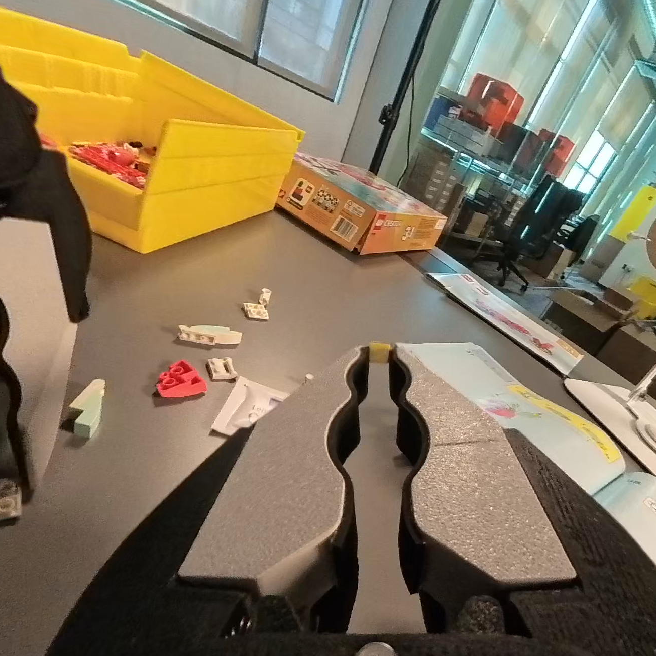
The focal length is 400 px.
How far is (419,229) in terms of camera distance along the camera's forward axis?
656 mm

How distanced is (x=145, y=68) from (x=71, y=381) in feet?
1.564

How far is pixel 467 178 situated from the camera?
448.2 cm

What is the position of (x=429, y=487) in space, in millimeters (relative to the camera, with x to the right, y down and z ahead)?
(21, 32, 74)

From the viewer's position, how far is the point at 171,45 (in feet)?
9.058

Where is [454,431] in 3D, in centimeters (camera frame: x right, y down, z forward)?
(3.0, 2.4, 8.9)

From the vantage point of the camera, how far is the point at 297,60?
128.91 inches

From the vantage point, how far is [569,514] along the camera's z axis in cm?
6.5

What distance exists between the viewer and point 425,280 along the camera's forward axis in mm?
579

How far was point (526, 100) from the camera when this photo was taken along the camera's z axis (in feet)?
16.107

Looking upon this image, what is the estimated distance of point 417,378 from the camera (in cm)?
11.1

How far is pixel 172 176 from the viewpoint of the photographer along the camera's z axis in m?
0.336

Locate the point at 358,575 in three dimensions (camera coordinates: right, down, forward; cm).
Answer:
(1.4, 11.0, 16.5)
